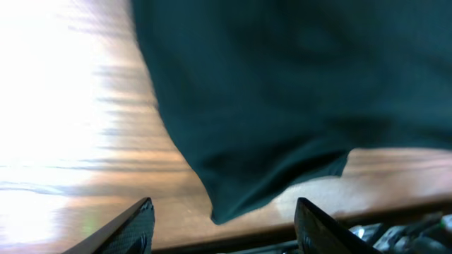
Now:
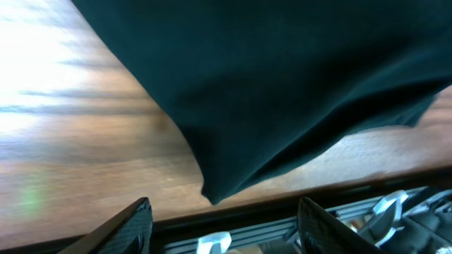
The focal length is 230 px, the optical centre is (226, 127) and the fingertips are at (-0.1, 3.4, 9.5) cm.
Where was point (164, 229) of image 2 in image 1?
[182, 252]
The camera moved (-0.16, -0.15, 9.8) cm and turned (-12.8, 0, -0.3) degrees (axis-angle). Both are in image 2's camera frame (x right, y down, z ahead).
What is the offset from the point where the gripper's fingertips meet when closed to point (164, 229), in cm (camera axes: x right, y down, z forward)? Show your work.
Match in image 1: (182, 252)
Lens distortion: small
Corrected for the turn = (182, 252) rotated by (12.8, 0, 0.3) degrees = (185, 192)
Shift in y = 192 − 229 = -37 px
Pixels from centre = 192 − 127 = 65 px
Depth = (focal length × move down − pixels from centre × move ahead) / shift = (230 × (-0.15) − 65 × 9.8) / (-37) = (-34.5 − 637) / (-37) = -671.5 / (-37) = 18.1 cm
Right of the camera = (x − centre x) × depth / focal length = (164 − 226) × 18.1 / 230 = -4.9 cm
Down from the camera = (y − centre y) × depth / focal length = (229 − 127) × 18.1 / 230 = 8.0 cm
Offset = (right, down, depth) − fingertips = (-4.9, 8.0, 18.1) − (-0.1, 3.4, 9.5) = (-4.8, 4.6, 8.6) cm
Would closing now pinch that exact spot? no
